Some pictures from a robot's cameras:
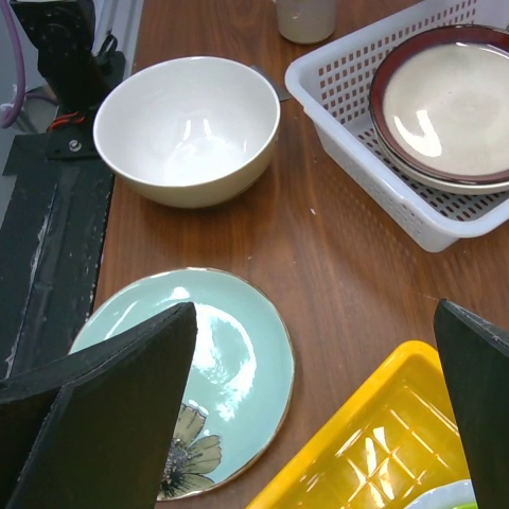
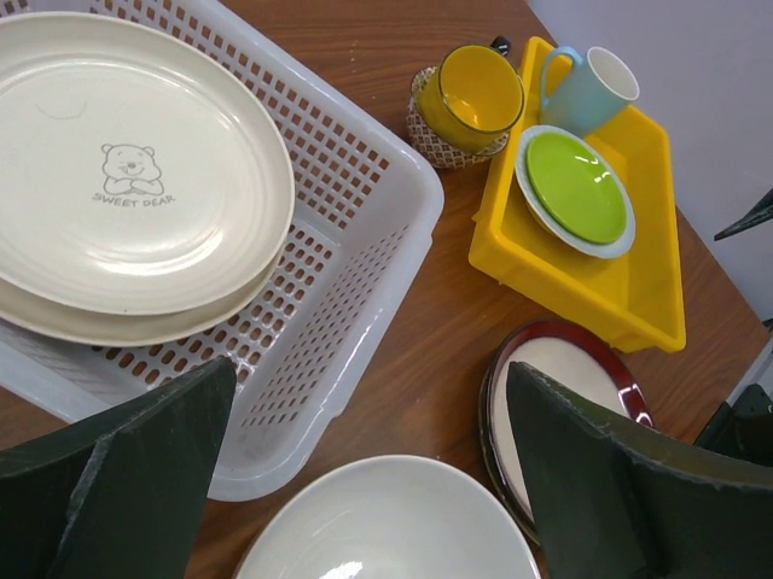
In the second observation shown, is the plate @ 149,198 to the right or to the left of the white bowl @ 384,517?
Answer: Left
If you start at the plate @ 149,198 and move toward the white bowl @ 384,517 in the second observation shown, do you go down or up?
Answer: Down
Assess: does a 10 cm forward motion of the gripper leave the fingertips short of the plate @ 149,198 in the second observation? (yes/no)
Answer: Yes
